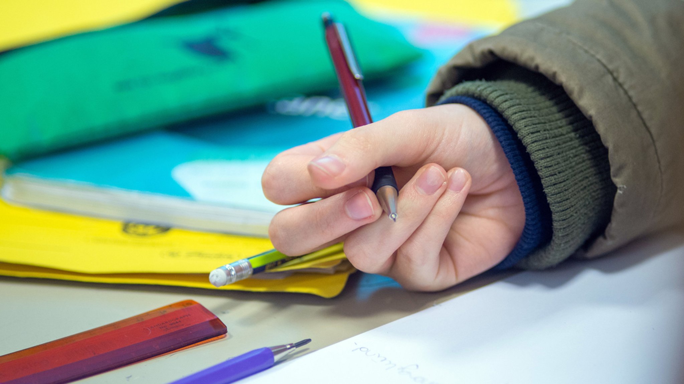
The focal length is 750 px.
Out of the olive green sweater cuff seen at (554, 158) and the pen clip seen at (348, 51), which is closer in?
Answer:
That's the olive green sweater cuff.
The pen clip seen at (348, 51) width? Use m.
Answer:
About 0.006 meters across.
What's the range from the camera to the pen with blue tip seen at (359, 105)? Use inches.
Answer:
Around 15.8 inches.
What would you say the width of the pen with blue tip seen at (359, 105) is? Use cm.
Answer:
That'd be about 1.0 centimeters.
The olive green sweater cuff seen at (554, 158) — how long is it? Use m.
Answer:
I'd say 0.095 meters.
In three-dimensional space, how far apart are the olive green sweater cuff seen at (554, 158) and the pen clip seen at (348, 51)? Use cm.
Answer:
Looks like 13.5 centimeters.
